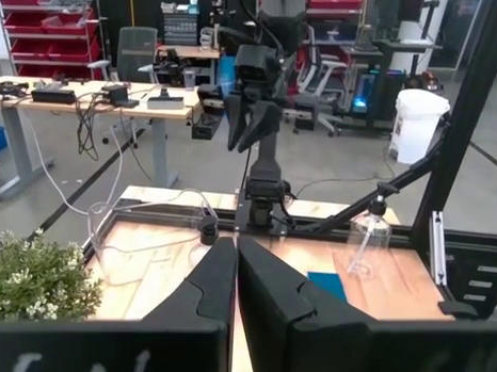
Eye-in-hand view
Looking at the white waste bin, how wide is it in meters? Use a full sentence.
The span of the white waste bin from edge to edge is 0.35 m.
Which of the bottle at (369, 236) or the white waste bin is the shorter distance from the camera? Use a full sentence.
Looking at the bottle at (369, 236) and the white waste bin, what sits nearer the lens is the bottle.
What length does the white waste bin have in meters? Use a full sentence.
Lengthwise, the white waste bin comes in at around 0.63 m.
